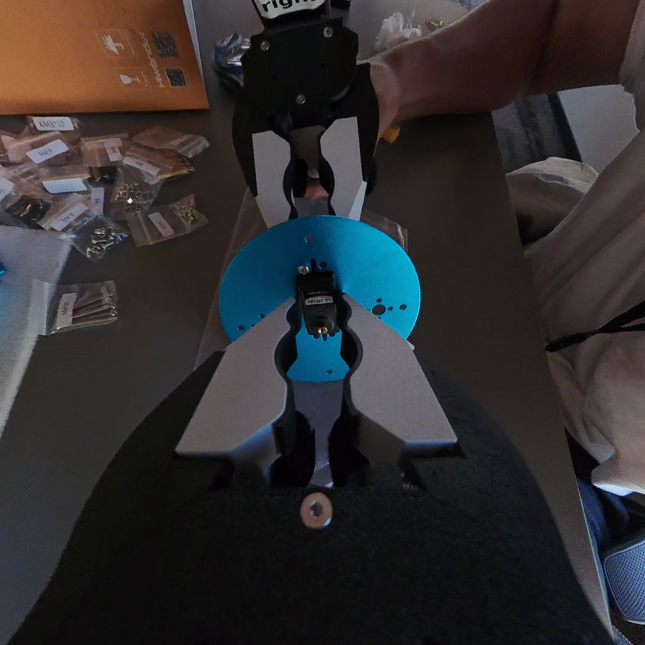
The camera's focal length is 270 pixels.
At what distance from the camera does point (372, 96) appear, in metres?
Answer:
approximately 0.169 m
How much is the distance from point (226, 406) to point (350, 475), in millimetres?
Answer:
approximately 168 mm
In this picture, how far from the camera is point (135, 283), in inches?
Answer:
approximately 9.0 in
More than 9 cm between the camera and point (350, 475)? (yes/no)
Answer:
yes
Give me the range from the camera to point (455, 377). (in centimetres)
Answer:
approximately 24.4 cm
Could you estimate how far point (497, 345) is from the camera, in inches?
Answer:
approximately 10.3 in
